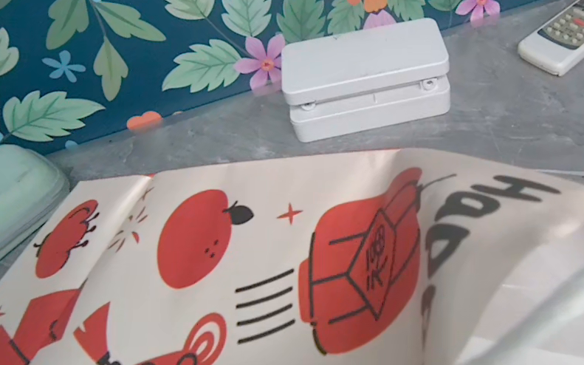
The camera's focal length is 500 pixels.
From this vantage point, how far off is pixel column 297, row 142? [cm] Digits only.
44.9
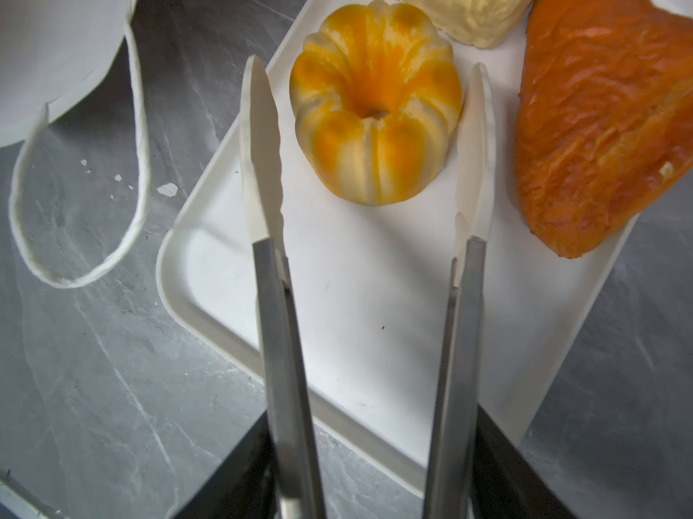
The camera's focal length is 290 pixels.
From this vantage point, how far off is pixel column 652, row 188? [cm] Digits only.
12.4
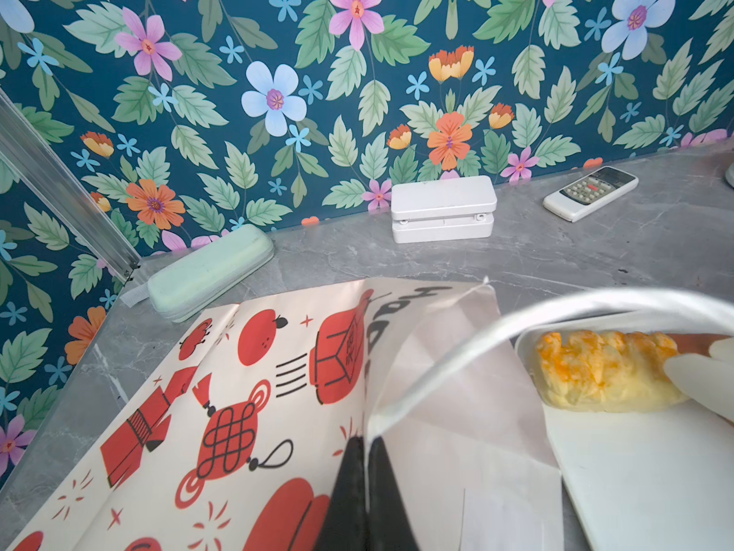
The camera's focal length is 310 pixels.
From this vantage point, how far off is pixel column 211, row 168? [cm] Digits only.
48.7
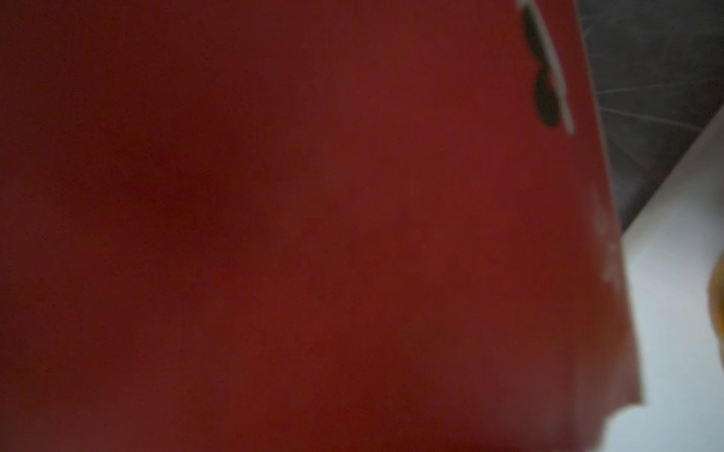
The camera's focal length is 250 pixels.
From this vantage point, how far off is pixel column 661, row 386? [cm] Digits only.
12.8
